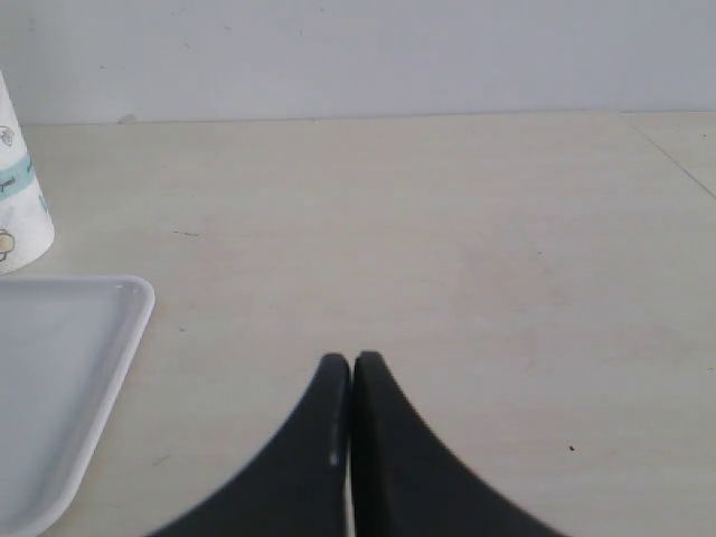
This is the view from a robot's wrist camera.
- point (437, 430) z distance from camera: 29.5 centimetres
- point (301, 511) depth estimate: 6.3 centimetres
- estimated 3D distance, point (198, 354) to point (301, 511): 29.7 centimetres
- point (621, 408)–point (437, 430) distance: 10.3 centimetres
